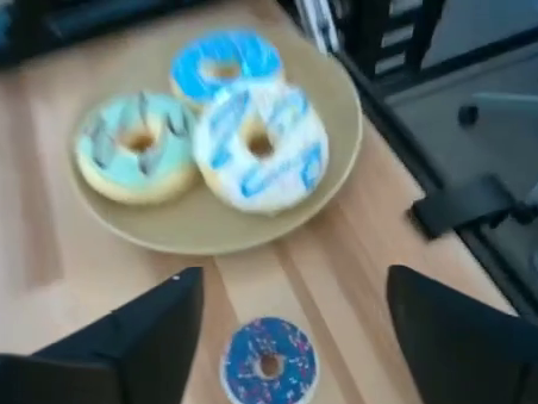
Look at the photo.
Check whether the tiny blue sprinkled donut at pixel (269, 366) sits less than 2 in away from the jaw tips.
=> No.
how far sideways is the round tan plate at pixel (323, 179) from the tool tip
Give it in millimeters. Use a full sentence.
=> The lateral offset of the round tan plate at pixel (323, 179) from the gripper fingertips is 26 mm to the right.
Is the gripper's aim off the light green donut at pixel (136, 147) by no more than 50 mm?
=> No.
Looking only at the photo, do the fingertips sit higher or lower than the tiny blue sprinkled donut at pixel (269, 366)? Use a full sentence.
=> In the photo, the fingertips appear higher than the tiny blue sprinkled donut at pixel (269, 366).
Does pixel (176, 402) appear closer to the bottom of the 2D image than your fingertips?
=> Yes.
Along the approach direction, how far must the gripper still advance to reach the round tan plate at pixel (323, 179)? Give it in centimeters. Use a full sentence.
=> The approach depth from the fingertips to the round tan plate at pixel (323, 179) is about 13.3 cm.
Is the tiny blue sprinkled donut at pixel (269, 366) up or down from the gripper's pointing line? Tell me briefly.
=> You'd move down.
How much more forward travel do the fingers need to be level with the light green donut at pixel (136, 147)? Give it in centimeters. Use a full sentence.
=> Along where the gripper points, the separation between its tips and the light green donut at pixel (136, 147) is 16.1 cm.
